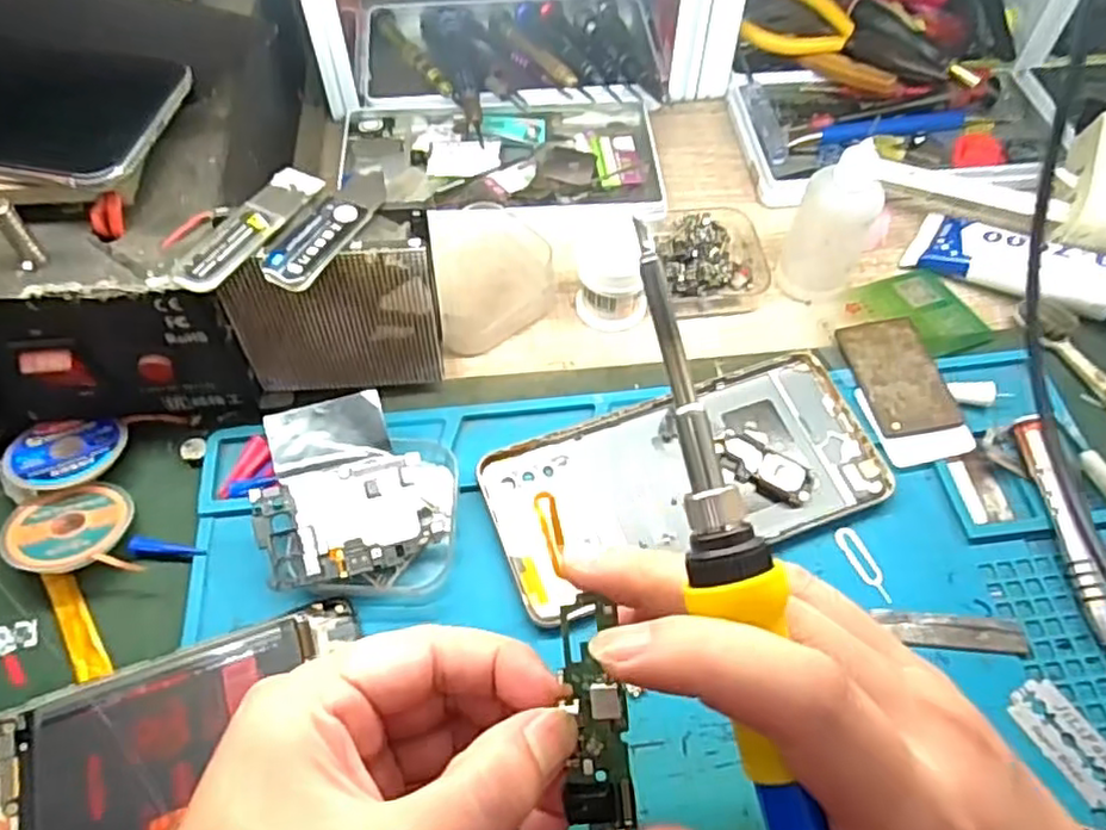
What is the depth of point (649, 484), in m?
0.309
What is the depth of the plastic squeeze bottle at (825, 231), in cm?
35.5
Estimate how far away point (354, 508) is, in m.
0.287
